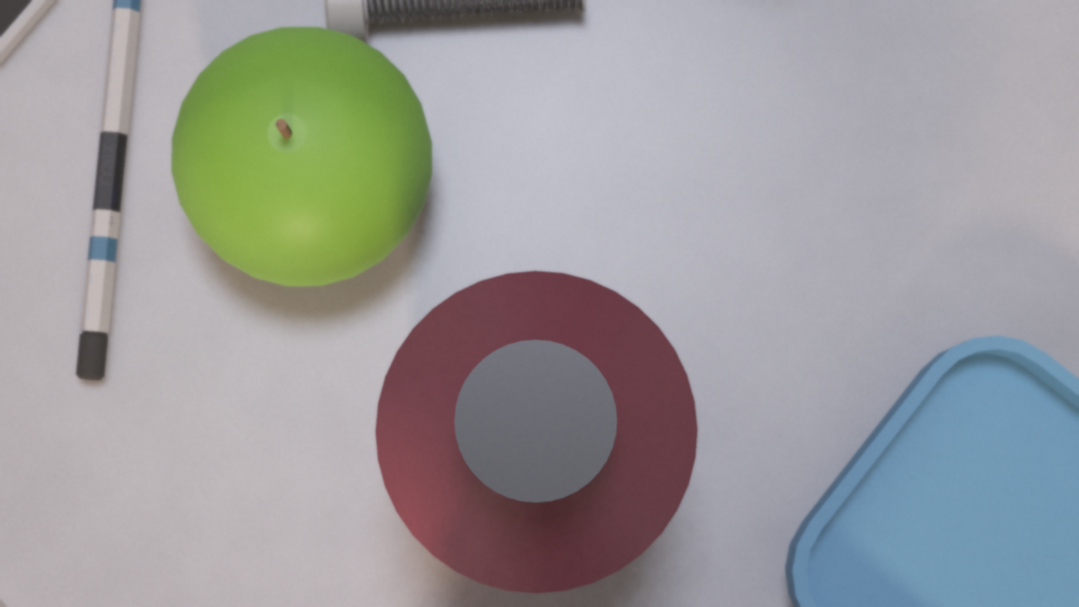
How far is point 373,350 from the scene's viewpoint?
1.624 ft

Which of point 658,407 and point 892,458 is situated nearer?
point 658,407

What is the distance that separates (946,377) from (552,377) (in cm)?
16.8

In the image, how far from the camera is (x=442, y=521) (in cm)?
38.6

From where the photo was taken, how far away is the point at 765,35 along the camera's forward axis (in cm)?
50.4

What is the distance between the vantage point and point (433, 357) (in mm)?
388

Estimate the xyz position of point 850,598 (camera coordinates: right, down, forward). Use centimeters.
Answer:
(7.8, 7.4, 48.5)

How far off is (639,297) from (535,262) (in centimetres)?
2.8

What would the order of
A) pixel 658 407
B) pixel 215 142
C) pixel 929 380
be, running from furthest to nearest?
pixel 929 380, pixel 215 142, pixel 658 407

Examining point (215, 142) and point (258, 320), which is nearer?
point (215, 142)

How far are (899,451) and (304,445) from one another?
0.496 ft

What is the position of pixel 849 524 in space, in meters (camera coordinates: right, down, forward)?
(0.078, 0.056, 0.487)

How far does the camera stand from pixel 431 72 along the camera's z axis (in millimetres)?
503

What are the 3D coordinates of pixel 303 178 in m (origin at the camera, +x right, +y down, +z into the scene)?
(-0.054, -0.029, 0.442)

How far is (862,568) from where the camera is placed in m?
0.486

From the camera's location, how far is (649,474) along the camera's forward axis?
38.4cm

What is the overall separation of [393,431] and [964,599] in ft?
0.566

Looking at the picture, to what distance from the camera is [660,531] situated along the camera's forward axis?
1.293 ft

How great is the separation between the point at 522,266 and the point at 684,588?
0.092m

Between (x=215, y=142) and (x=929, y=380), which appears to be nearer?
(x=215, y=142)

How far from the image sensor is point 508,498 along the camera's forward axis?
371 millimetres

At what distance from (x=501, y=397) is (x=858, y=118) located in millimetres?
183

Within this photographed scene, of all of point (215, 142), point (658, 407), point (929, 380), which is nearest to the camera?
point (658, 407)
